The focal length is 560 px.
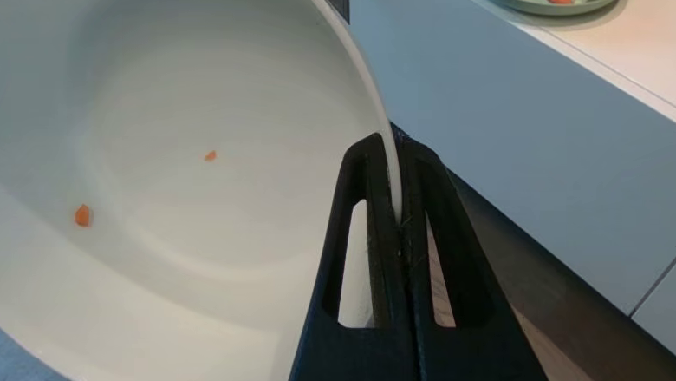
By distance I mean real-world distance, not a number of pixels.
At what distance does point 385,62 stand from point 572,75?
0.355 m

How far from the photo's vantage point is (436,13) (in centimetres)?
72.9

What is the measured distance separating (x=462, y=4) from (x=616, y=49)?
19.0cm

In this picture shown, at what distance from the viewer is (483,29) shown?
0.671 metres

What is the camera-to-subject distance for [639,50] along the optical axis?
0.578 m

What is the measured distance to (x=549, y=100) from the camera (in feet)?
2.100

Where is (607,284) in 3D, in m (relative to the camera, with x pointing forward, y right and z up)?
(0.729, 0.356, -0.123)

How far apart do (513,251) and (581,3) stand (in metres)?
0.442

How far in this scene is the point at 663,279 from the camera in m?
0.642

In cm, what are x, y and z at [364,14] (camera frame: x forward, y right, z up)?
(86.9, 4.2, 27.8)

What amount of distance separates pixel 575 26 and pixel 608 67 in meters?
0.071

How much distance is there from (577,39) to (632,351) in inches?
18.97

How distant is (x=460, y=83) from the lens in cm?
76.5

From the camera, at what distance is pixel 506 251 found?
913 millimetres

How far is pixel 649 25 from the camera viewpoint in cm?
60.3

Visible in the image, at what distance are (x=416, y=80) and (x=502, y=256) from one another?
318 mm

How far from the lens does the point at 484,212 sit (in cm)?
96.0

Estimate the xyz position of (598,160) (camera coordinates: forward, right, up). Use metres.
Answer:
(0.627, 0.297, 0.035)
